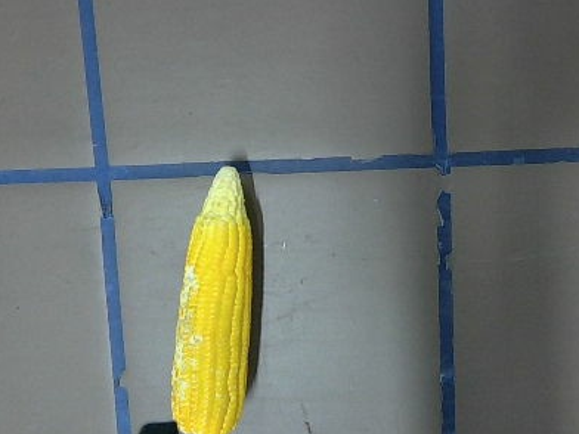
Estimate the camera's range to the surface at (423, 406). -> 50.0 centimetres
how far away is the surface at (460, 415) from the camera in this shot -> 49.9 centimetres
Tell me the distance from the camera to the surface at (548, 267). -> 47.3 centimetres
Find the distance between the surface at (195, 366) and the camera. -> 46.0 centimetres
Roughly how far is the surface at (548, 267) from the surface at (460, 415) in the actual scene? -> 12.6 centimetres
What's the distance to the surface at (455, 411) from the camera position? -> 49.8 centimetres
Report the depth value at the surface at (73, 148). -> 49.2 centimetres
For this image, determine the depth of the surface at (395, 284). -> 48.6 centimetres
